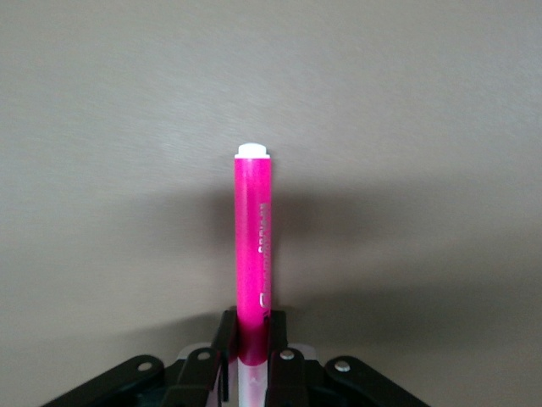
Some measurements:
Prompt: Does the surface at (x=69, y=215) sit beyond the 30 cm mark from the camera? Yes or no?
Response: no

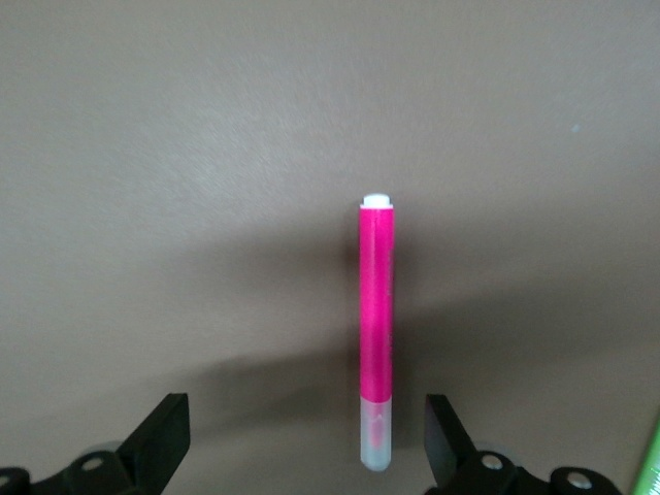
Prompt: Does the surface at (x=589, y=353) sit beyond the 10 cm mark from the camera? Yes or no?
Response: yes

